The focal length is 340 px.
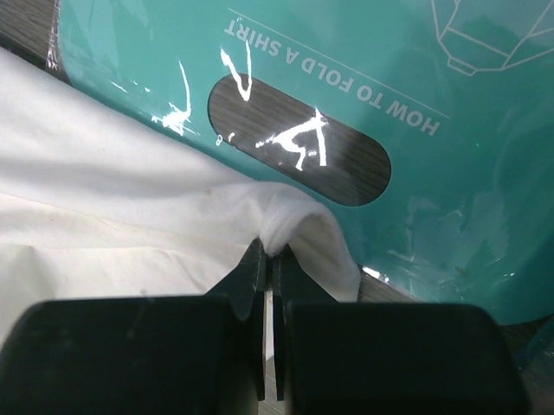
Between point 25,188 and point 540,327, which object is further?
point 25,188

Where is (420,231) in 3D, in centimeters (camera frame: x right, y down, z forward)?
(5.8, 1.0, 13.8)

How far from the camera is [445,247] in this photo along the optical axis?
0.137 metres

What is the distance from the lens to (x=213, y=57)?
0.462 ft

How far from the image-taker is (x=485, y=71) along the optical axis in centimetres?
11.4

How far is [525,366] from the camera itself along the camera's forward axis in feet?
0.396

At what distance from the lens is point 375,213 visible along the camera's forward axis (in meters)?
0.141

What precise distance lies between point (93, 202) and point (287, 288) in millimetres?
121

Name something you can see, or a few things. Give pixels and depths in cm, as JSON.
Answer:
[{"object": "oval cut-out", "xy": [299, 138], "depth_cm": 14.1}]

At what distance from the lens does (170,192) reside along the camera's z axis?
15.7cm

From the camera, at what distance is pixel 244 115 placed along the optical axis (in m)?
0.145

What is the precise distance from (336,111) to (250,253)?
0.065 m

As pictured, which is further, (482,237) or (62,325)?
(482,237)

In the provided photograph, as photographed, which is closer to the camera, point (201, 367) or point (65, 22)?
point (201, 367)

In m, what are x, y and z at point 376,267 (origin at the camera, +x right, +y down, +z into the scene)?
(0.043, 0.027, 0.149)

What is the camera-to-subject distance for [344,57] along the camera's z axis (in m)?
0.126

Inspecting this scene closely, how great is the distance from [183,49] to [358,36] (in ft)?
0.239

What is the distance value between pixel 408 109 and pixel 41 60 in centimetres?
17.5
